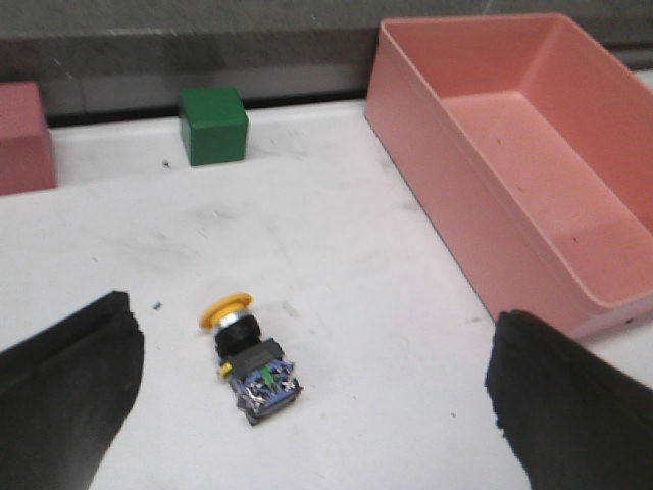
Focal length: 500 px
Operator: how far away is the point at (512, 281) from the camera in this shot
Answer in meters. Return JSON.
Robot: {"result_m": 0.354}
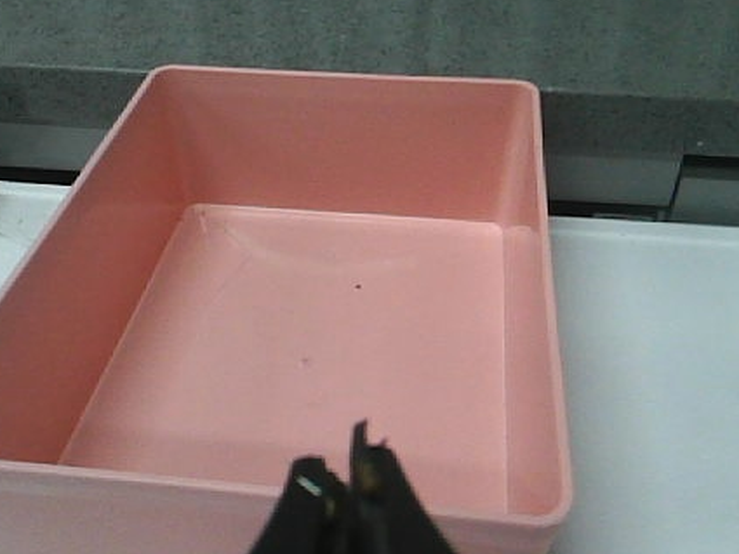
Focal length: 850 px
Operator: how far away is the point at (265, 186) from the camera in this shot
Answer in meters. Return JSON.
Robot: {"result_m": 0.581}
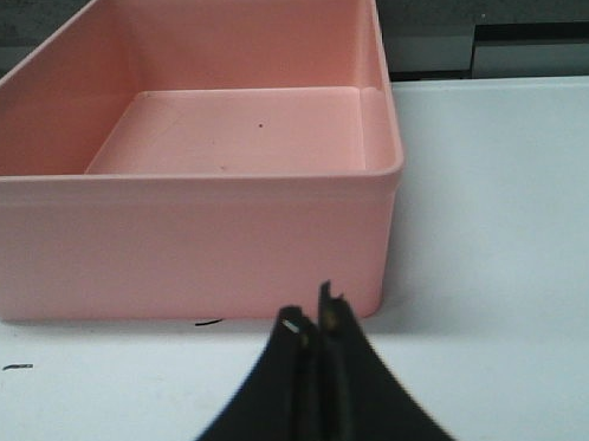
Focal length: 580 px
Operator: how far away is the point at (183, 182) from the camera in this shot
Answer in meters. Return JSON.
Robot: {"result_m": 0.265}
